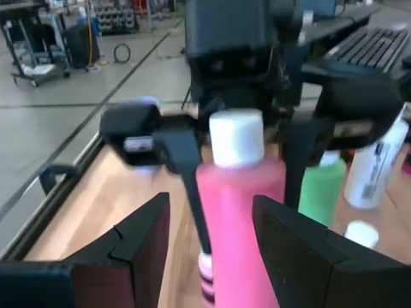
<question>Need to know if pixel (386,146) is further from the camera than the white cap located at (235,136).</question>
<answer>yes</answer>
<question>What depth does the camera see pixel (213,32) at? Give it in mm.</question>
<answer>143 millimetres</answer>
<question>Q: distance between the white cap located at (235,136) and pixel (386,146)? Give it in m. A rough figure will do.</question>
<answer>0.32 metres</answer>
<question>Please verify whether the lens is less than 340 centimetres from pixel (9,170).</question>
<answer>yes</answer>
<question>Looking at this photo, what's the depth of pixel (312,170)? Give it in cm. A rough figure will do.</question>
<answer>30 centimetres</answer>
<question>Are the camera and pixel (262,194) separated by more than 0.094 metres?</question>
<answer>yes</answer>
